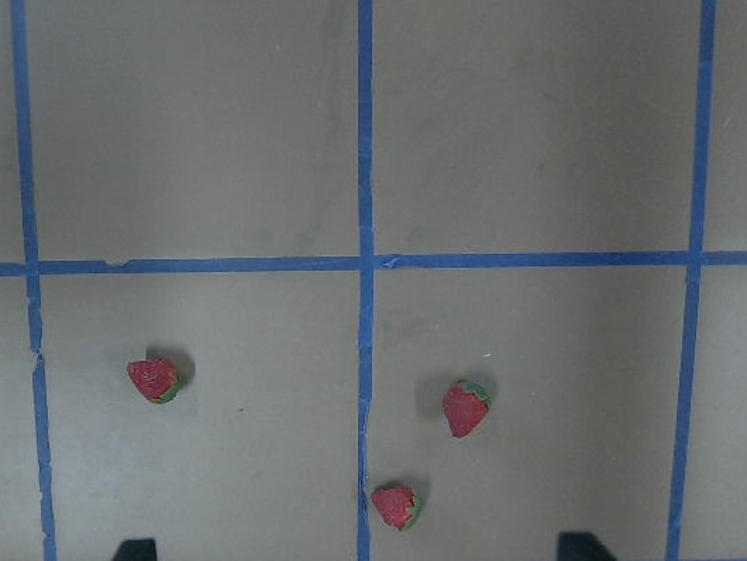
Input: From this vantage point, how far off is the strawberry at [465, 403], in centimeters?
Output: About 46.2 cm
Input: Is the strawberry at [465, 403]'s width under 6 cm? (yes/no)
Output: Yes
